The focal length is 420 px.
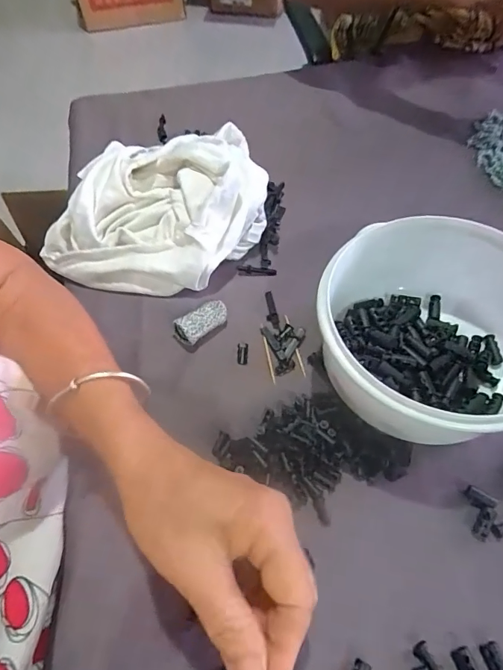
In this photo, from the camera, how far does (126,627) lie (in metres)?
0.250

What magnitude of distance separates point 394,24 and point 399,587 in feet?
2.087

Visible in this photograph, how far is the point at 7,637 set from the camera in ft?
0.683

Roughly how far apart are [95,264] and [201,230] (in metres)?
0.106

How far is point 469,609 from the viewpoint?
24.8 cm

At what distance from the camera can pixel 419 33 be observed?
561mm

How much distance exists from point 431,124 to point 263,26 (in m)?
1.538

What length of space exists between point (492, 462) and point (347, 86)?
18.41 inches

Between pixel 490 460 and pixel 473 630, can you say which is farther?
pixel 490 460

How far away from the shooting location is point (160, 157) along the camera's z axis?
0.406 m

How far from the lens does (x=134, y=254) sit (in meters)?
0.378

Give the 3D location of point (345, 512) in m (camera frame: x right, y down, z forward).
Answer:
(0.064, 0.122, 0.284)

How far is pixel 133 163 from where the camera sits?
0.399 meters

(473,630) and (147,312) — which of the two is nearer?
(473,630)

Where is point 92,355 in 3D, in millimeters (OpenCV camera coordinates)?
(-104, 14, 273)

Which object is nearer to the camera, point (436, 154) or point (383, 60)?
point (436, 154)

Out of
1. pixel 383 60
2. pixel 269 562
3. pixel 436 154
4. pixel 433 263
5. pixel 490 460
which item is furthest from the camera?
pixel 383 60

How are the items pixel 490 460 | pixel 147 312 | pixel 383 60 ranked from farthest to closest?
pixel 383 60, pixel 147 312, pixel 490 460

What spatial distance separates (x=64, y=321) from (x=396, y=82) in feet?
1.649

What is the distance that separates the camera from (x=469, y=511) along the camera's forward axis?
278mm

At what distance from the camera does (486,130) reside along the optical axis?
477 millimetres

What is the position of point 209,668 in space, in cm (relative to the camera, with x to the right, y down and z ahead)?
(-2.4, 19.3, 23.4)

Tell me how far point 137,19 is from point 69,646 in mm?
2002
